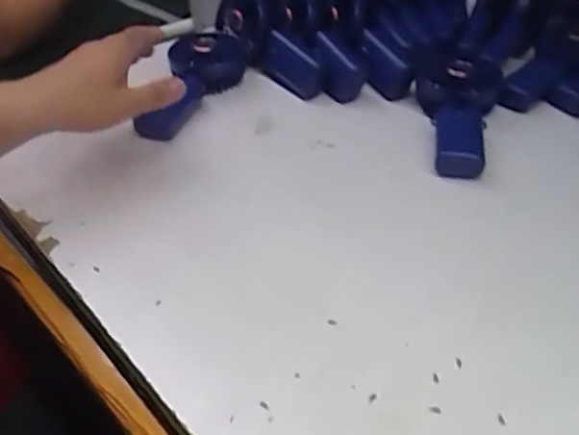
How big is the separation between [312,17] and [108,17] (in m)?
0.473

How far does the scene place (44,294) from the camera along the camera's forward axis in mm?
464

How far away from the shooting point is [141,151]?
0.600 m

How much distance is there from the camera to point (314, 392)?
1.175 ft

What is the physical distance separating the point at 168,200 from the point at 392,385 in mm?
329

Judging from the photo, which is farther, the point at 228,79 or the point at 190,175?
the point at 228,79

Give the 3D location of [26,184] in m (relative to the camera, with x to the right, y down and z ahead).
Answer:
(-0.252, -0.032, 0.563)

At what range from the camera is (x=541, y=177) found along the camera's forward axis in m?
0.542

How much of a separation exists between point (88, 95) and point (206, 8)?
34.8 centimetres

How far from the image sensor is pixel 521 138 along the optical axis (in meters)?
0.667

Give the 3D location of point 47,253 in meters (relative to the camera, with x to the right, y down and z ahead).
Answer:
(-0.189, 0.028, 0.460)

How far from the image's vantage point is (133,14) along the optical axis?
38.54 inches

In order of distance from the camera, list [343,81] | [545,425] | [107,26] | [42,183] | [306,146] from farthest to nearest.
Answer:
[107,26] → [343,81] → [306,146] → [42,183] → [545,425]

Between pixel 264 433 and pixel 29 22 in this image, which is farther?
pixel 29 22

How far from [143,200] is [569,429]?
0.423 meters

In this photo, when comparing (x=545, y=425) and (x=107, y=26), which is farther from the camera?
(x=107, y=26)

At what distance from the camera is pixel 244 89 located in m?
0.710

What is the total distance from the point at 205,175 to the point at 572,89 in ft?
1.316

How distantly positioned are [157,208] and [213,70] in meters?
0.177

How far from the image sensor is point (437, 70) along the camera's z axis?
0.614 metres

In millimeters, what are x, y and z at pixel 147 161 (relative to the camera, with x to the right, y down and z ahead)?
(-145, -57, 600)

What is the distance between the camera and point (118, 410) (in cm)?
38.0

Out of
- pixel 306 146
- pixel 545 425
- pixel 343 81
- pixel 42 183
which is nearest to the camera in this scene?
pixel 545 425
